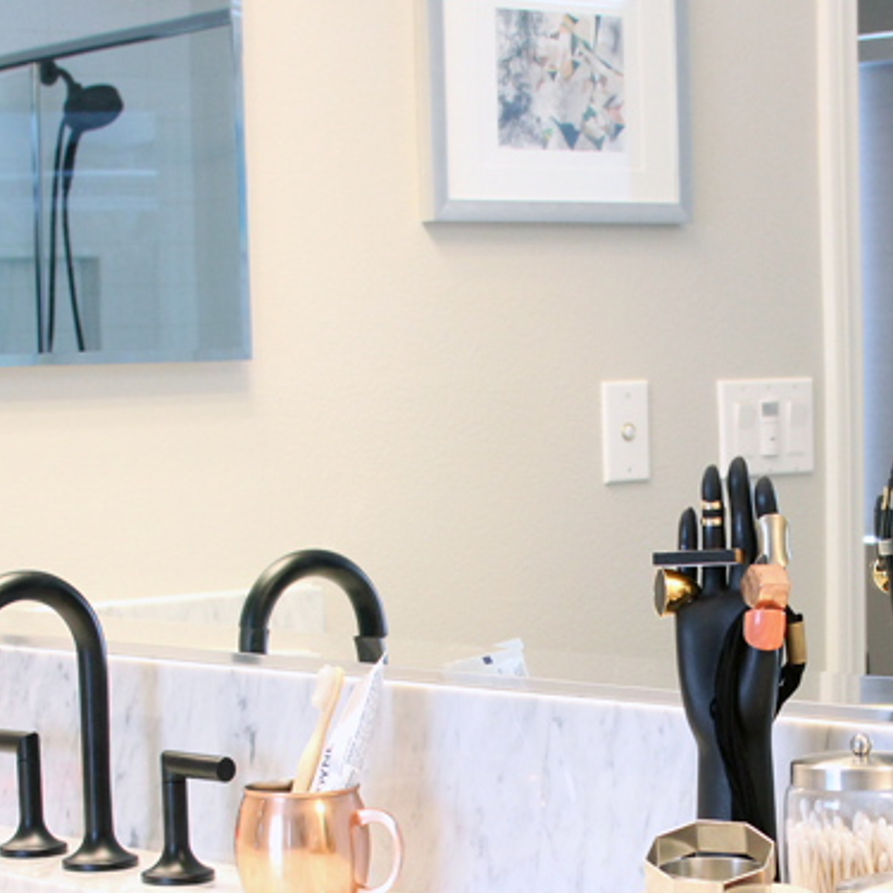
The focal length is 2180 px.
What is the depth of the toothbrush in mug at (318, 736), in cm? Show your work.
Edges: (334, 665), (302, 792)
Actual size: about 10.9 cm
Size in pixels = sqrt((334 - 302)^2 + (792 - 665)^2) = 131 px
Distance from the camera = focal length * actual size / size in pixels = 2180 * 10.9 / 131 = 181.4 cm
